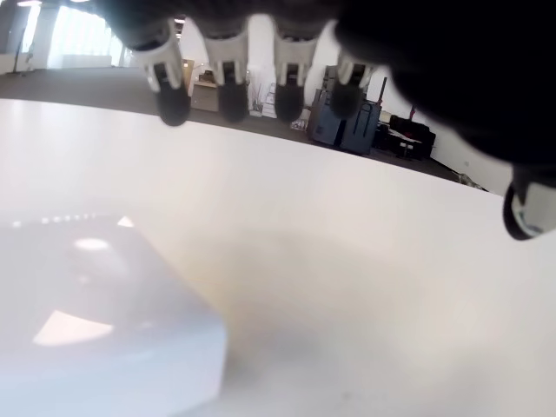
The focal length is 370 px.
distance camera to the surface at (325, 165) (millimeters) = 384
farther from viewpoint the surface at (376, 321) vs the surface at (465, 193) = surface at (465, 193)
the surface at (294, 377) distance from lens (millimeters) = 100
depth at the surface at (281, 153) (millimeters) = 392
distance from camera to the surface at (264, 354) (millimeters) = 106
the surface at (474, 391) range from camera (millimeters) = 98
